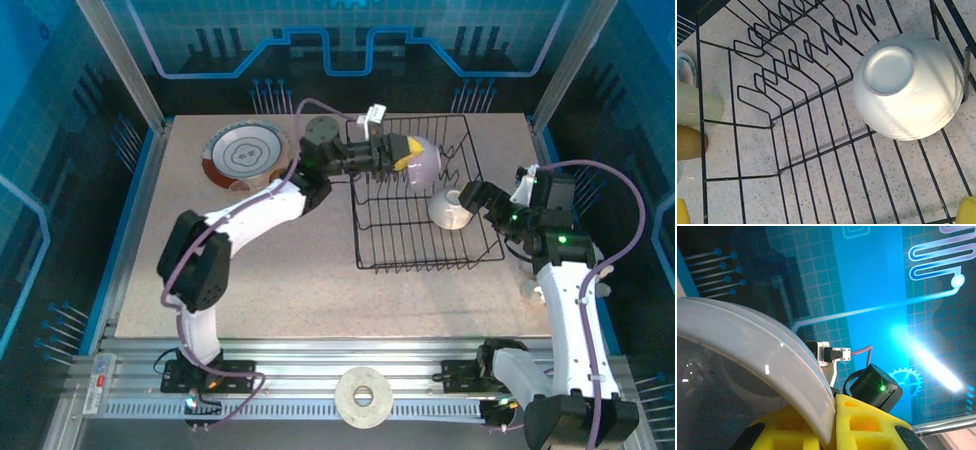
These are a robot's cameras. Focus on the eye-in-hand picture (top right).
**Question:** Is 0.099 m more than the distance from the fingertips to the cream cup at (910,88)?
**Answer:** No

